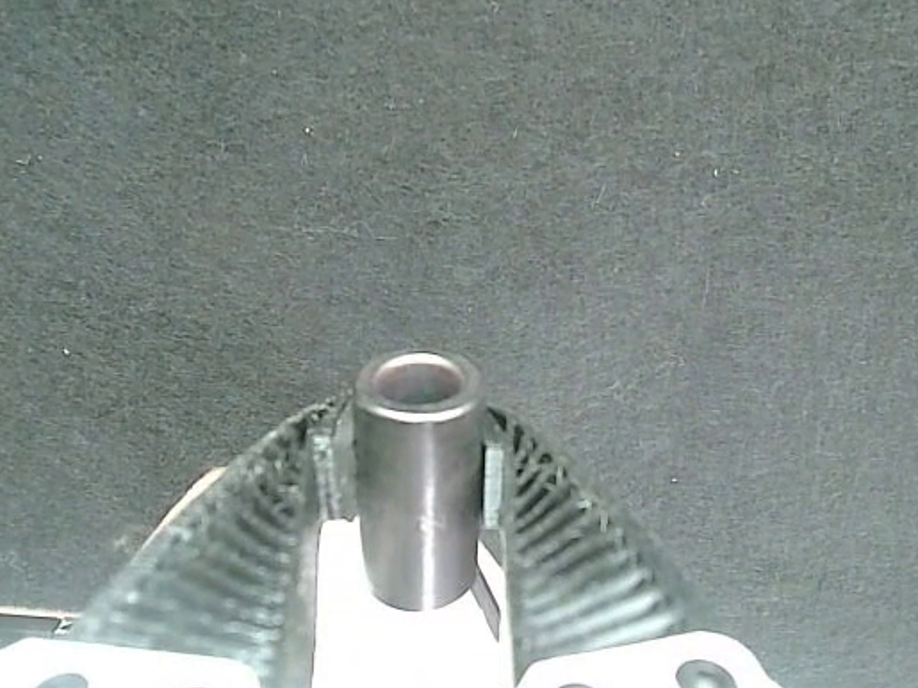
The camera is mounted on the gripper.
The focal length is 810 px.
* **the sleeve - width (mm):** 19
* **distance camera to the sleeve (mm):** 119
* **the sleeve span (mm):** 41
